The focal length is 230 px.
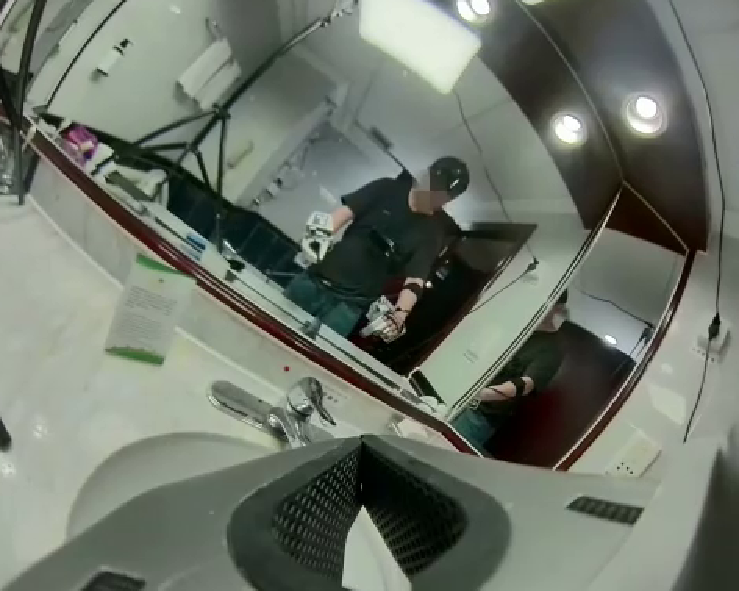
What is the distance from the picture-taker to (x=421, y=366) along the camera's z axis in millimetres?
1266

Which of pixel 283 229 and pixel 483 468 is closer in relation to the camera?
pixel 483 468

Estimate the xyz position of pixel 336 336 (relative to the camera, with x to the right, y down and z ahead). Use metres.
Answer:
(-0.153, 0.192, 1.075)

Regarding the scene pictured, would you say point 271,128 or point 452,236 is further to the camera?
point 452,236

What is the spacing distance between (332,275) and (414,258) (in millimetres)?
386

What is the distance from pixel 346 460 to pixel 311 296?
1.034m

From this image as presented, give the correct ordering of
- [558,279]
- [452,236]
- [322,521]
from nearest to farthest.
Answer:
[322,521] < [558,279] < [452,236]

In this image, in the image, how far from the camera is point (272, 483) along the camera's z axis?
2.15 inches

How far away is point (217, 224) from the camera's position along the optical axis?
2.051 ft

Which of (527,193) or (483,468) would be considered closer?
(483,468)

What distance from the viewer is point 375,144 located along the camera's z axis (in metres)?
1.955

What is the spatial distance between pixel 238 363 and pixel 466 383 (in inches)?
36.33

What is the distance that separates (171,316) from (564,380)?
1140 millimetres

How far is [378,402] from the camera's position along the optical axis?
1.691 ft

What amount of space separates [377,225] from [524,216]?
3.318 feet

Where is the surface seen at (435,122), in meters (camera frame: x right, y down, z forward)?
(0.431, -1.130, 1.348)

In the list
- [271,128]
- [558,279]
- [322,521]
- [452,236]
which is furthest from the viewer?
[452,236]

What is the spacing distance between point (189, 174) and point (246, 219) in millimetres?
743

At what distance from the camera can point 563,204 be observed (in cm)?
108.5

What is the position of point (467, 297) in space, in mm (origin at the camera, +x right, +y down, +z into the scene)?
(600, 9, 1386)

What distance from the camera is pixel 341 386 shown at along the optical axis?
482 mm

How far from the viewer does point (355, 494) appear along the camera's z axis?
0.085m

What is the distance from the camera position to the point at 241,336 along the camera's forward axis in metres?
0.403
